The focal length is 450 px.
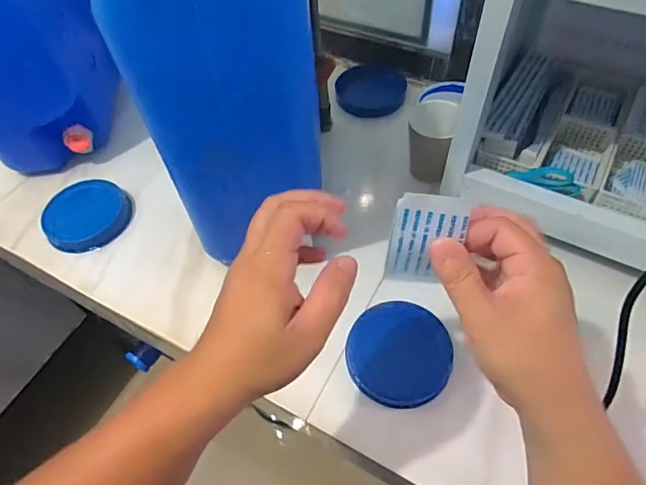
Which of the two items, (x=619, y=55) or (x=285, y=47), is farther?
(x=619, y=55)

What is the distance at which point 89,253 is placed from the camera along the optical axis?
0.650 metres

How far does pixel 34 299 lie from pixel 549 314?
1154 mm

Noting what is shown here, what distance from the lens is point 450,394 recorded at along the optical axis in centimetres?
49.0

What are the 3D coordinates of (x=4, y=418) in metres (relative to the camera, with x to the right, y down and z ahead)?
(-0.743, 0.410, 1.051)

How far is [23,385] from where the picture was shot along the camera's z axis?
1.098 m

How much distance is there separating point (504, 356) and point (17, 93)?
721 millimetres

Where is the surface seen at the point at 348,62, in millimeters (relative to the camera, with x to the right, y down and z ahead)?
(48, -337, 844)

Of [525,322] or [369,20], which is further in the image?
[369,20]

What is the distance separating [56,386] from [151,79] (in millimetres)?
998

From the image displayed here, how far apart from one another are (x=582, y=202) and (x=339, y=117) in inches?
15.98

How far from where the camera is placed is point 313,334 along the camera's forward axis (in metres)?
0.275

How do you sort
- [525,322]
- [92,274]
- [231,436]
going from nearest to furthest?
[525,322] < [92,274] < [231,436]

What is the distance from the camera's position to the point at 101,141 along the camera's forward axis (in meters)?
0.750

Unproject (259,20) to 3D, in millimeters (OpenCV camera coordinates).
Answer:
(-48, -169, 341)

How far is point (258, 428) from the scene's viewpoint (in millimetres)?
1598

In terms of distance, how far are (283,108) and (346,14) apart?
465 millimetres

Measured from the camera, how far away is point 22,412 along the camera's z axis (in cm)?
106.3

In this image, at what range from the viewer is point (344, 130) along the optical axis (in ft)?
2.537

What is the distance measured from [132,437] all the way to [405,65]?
0.795 meters

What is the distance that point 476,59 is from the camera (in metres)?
0.463

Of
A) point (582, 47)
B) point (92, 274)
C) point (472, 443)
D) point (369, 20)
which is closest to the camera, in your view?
point (472, 443)

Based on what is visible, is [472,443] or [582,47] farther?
[582,47]
